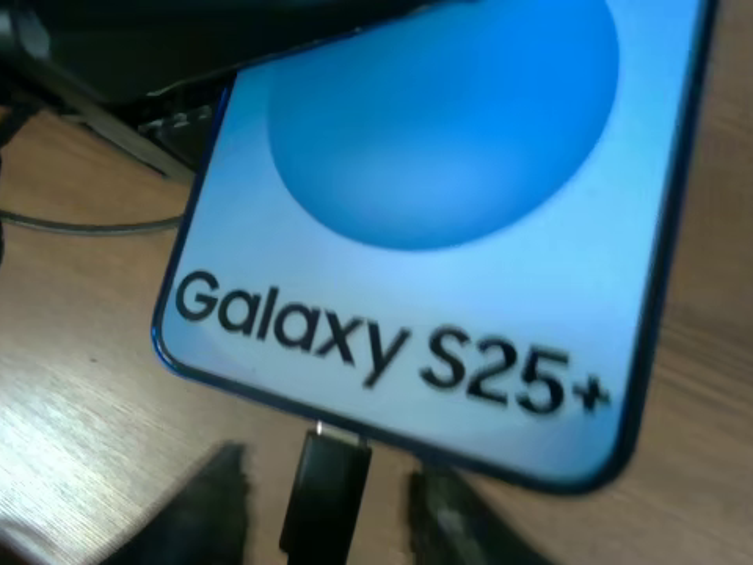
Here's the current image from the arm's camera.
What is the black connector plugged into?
The bottom edge of the phone
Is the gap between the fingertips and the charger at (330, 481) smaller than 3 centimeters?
Yes
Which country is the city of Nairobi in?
Kenya
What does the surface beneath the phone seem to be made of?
It looks like wood or a wood-effect material.
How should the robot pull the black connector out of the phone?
Straight out, without twisting
